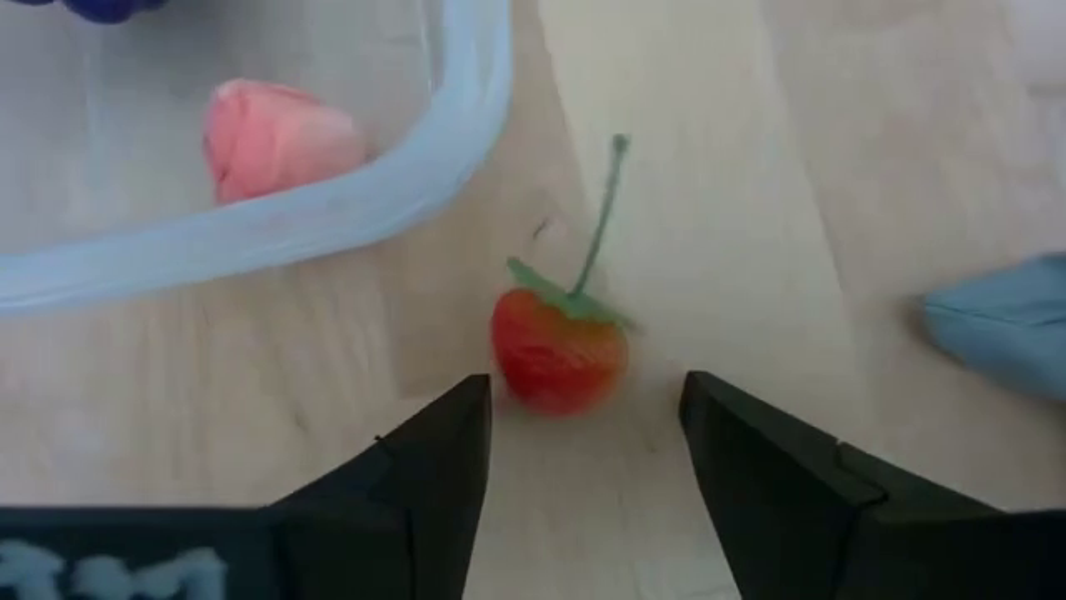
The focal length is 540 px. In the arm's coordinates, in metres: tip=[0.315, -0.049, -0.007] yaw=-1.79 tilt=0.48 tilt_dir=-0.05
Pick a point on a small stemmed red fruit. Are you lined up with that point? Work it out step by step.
Small stemmed red fruit: pixel (558, 347)
Where the gripper would land: (587, 394)
Gap right in the image ≈ -0.005 m
Gap up in the image ≈ 0.009 m
Image right, in the arm's axes = (cos(yaw), sin(yaw)) = (cos(-1.79), sin(-1.79)) = (-0.217, -0.976)
Image up, in the arm's axes = (-sin(yaw), cos(yaw)) = (0.976, -0.217)
Move = gap right × image right + gap up × image up = -0.005 × (-0.217, -0.976) + 0.009 × (0.976, -0.217) = (0.010, 0.003) m
New position = tip + move = (0.315, -0.049) + (0.010, 0.003) = (0.325, -0.046) m
Distance to move = √(0.010² + 0.003²) = 0.010 m
Lined up (within 0.02 m)? 0.010 < 0.02, so yes
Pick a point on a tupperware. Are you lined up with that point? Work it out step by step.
Tupperware: pixel (475, 117)
Where the gripper would land: (587, 394)
Gap right in the image ≈ -0.023 m
Gap up in the image ≈ 0.057 m
Image right, in the arm's axes = (cos(yaw), sin(yaw)) = (cos(-1.79), sin(-1.79)) = (-0.217, -0.976)
Image up, in the arm's axes = (-sin(yaw), cos(yaw)) = (0.976, -0.217)
Move = gap right × image right + gap up × image up = -0.023 × (-0.217, -0.976) + 0.057 × (0.976, -0.217) = (0.061, 0.010) m
New position = tip + move = (0.315, -0.049) + (0.061, 0.010) = (0.376, -0.039) m
Distance to move = √(0.061² + 0.010²) = 0.062 m
Lined up (within 0.02 m)? 0.062 ≥ 0.02, so no
